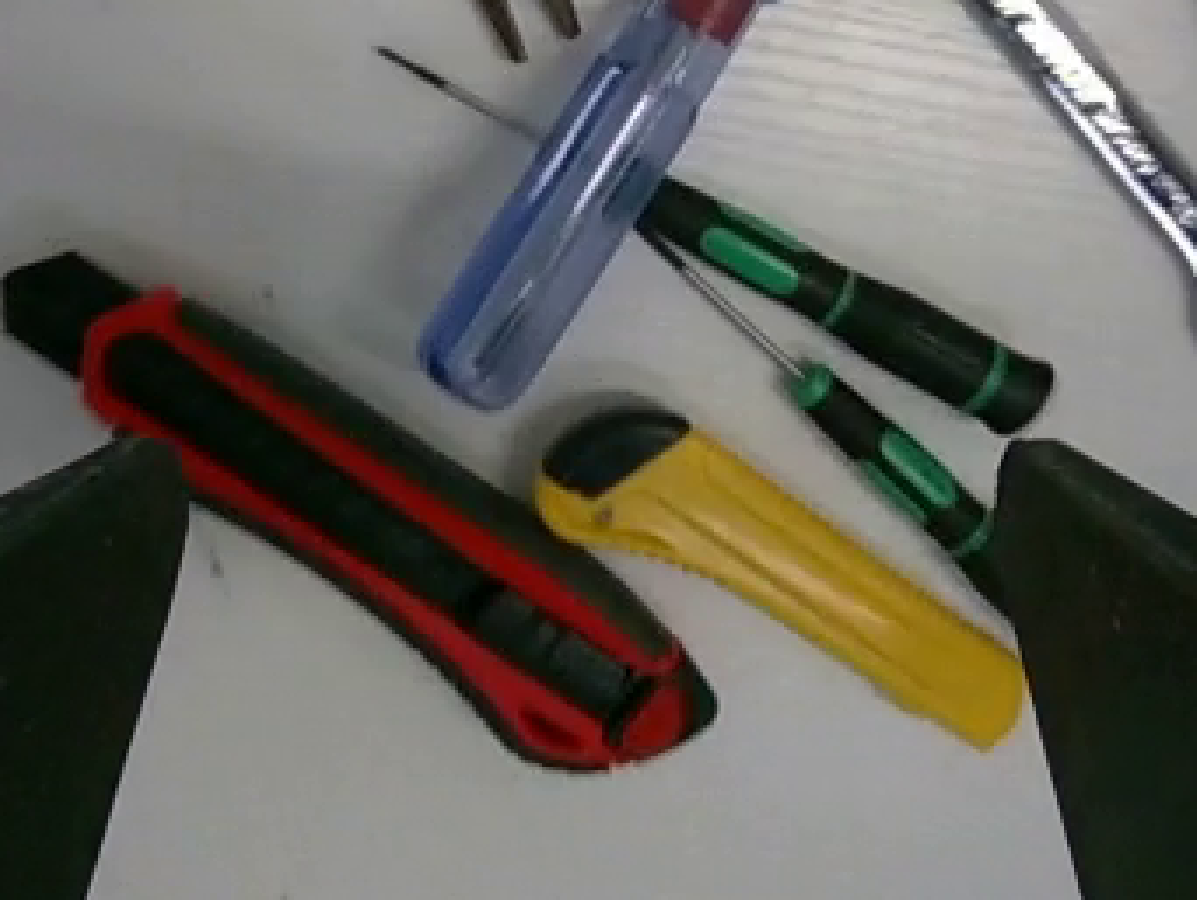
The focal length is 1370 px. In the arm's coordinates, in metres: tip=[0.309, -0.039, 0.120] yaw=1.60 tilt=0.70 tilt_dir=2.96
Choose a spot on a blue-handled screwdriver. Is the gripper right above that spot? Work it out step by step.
Blue-handled screwdriver: at (579, 176)
Where the gripper would land: (511, 296)
Offset right in the image ~ 0.013 m
Offset up in the image ~ 0.021 m
Image right, in the arm's axes = (cos(yaw), sin(yaw)) = (cos(1.60), sin(1.60)) = (-0.029, 1.000)
Image up, in the arm's axes = (-sin(yaw), cos(yaw)) = (-1.000, -0.029)
Move = offset right * image right + offset up * image up = 0.013 * (-0.029, 1.000) + 0.021 * (-1.000, -0.029) = (-0.021, 0.012) m
Goal = tip + move = (0.309, -0.039) + (-0.021, 0.012) = (0.288, -0.027) m
Distance to move = sqrt((-0.021)**2 + 0.012**2) = 0.024 m
Lined up (within 0.02 m)? 0.024 >= 0.02, so no
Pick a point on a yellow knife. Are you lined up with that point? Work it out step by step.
Yellow knife: at (789, 579)
Where the gripper would land: (511, 296)
Offset right in the image ~ 0.055 m
Offset up in the image ~ -0.063 m
Image right, in the arm's axes = (cos(yaw), sin(yaw)) = (cos(1.60), sin(1.60)) = (-0.029, 1.000)
Image up, in the arm's axes = (-sin(yaw), cos(yaw)) = (-1.000, -0.029)
Move = offset right * image right + offset up * image up = 0.055 * (-0.029, 1.000) + (-0.063) * (-1.000, -0.029) = (0.061, 0.057) m
Goal = tip + move = (0.309, -0.039) + (0.061, 0.057) = (0.370, 0.018) m
Distance to move = sqrt(0.061**2 + 0.057**2) = 0.083 m
Lined up (within 0.02 m)? 0.083 >= 0.02, so no
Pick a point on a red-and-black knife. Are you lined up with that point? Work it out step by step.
Red-and-black knife: at (355, 562)
Where the gripper would land: (511, 296)
Offset right in the image ~ -0.031 m
Offset up in the image ~ -0.051 m
Image right, in the arm's axes = (cos(yaw), sin(yaw)) = (cos(1.60), sin(1.60)) = (-0.029, 1.000)
Image up, in the arm's axes = (-sin(yaw), cos(yaw)) = (-1.000, -0.029)
Move = offset right * image right + offset up * image up = -0.031 * (-0.029, 1.000) + (-0.051) * (-1.000, -0.029) = (0.052, -0.030) m
Goal = tip + move = (0.309, -0.039) + (0.052, -0.030) = (0.361, -0.069) m
Distance to move = sqrt(0.052**2 + (-0.030)**2) = 0.060 m
Lined up (within 0.02 m)? 0.060 >= 0.02, so no
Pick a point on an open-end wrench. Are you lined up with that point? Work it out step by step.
Open-end wrench: at (1069, 71)
Where the gripper would land: (511, 296)
Offset right in the image ~ 0.112 m
Offset up in the image ~ 0.038 m
Image right, in the arm's axes = (cos(yaw), sin(yaw)) = (cos(1.60), sin(1.60)) = (-0.029, 1.000)
Image up, in the arm's axes = (-sin(yaw), cos(yaw)) = (-1.000, -0.029)
Move = offset right * image right + offset up * image up = 0.112 * (-0.029, 1.000) + 0.038 * (-1.000, -0.029) = (-0.041, 0.111) m
Goal = tip + move = (0.309, -0.039) + (-0.041, 0.111) = (0.268, 0.072) m
Distance to move = sqrt((-0.041)**2 + 0.111**2) = 0.118 m
Lined up (within 0.02 m)? 0.118 >= 0.02, so no
